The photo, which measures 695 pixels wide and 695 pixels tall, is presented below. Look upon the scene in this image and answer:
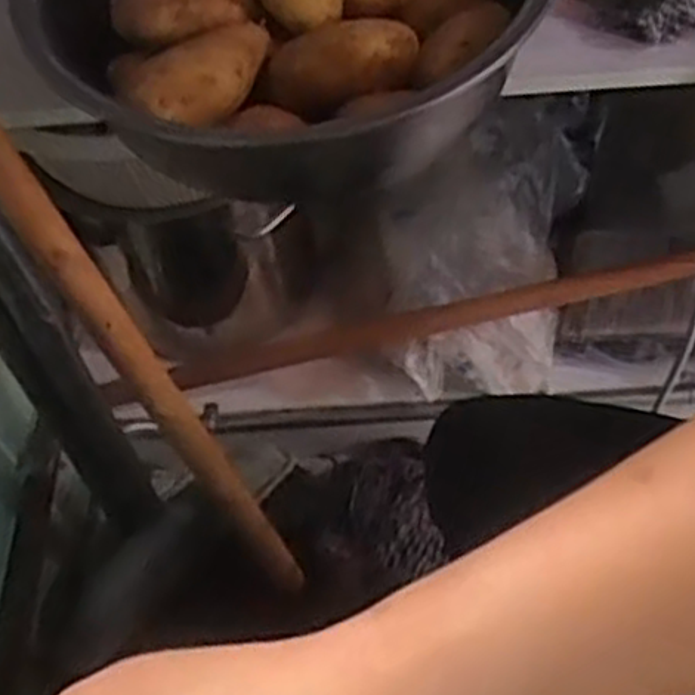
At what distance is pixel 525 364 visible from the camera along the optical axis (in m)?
1.143

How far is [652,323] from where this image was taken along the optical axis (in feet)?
3.576

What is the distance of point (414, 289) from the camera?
3.815 feet

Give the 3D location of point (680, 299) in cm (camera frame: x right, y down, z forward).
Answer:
(36.3, -5.2, 109.4)

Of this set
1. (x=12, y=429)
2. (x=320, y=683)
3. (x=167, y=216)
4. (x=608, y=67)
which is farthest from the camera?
(x=167, y=216)

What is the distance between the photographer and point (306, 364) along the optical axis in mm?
1190

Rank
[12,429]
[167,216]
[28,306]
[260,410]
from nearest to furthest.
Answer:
[28,306]
[12,429]
[167,216]
[260,410]

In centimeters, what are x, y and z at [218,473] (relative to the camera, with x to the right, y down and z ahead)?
(-10.9, 10.7, 89.2)

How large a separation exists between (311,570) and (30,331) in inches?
18.62

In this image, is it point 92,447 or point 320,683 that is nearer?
point 320,683

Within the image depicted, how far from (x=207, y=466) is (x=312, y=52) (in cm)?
38.3

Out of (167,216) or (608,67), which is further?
(167,216)

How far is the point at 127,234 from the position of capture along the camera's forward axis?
108.7 cm

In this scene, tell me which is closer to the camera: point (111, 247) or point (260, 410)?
point (111, 247)

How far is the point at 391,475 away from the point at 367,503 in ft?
0.185

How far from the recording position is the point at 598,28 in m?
0.792

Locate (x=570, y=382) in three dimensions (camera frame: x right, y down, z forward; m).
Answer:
(0.256, 0.040, 1.167)

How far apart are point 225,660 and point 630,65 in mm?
607

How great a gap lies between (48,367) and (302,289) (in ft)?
1.864

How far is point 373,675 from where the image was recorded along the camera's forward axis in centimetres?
28.5

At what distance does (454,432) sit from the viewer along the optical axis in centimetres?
67.8

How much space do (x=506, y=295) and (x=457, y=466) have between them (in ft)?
1.388

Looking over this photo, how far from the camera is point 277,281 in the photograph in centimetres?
122.6
